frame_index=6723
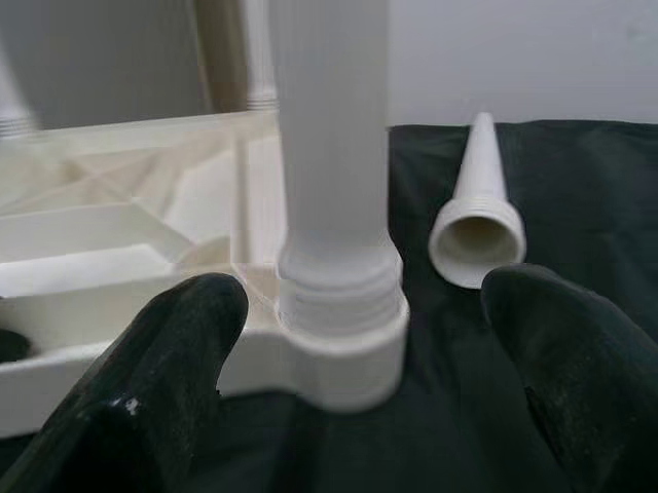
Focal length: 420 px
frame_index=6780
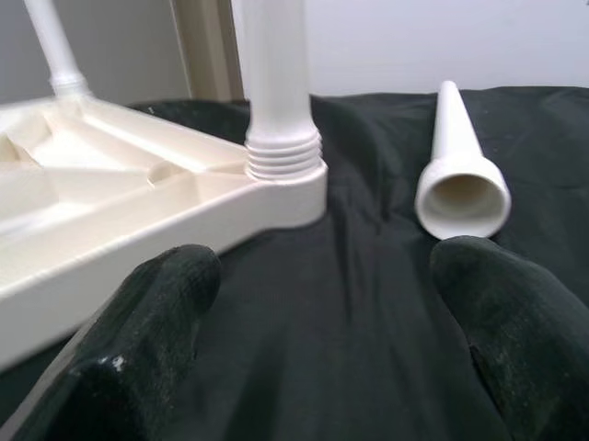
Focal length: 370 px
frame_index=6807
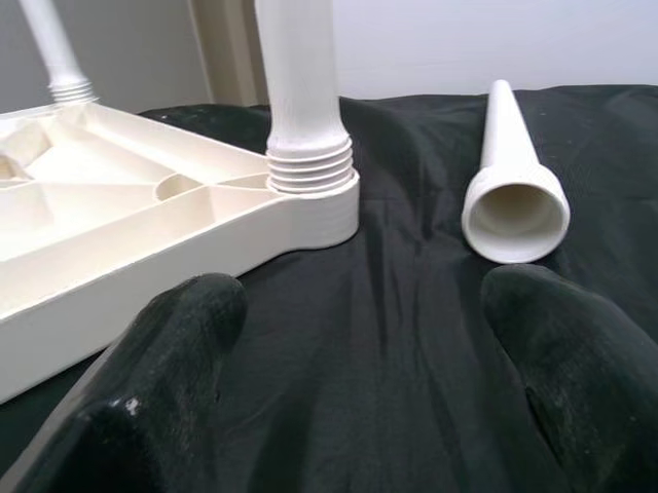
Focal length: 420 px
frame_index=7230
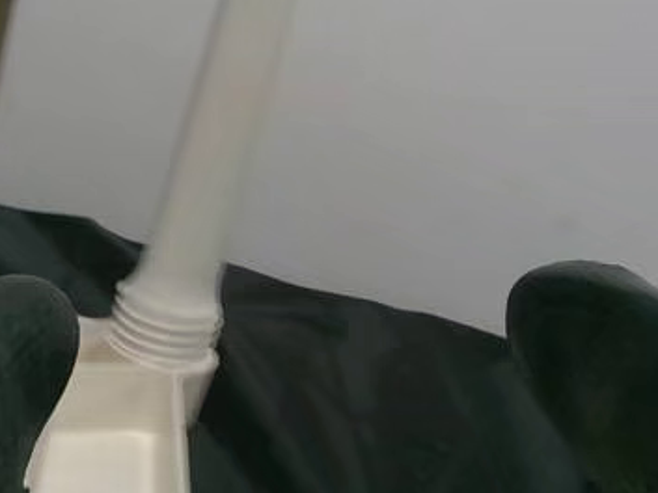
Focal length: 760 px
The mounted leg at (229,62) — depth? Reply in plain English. That's 0.280 meters.
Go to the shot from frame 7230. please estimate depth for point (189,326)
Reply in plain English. That's 0.291 meters.
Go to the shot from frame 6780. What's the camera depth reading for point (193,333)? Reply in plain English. Its depth is about 0.084 meters.
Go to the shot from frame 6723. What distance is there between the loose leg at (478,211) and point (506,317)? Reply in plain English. Around 0.093 meters.
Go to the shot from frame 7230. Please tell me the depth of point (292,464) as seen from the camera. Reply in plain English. 0.318 meters, roughly.
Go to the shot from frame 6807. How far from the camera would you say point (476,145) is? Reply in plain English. 0.304 meters, roughly.
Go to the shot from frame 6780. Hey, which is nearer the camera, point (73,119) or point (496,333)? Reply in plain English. Point (496,333) is closest.
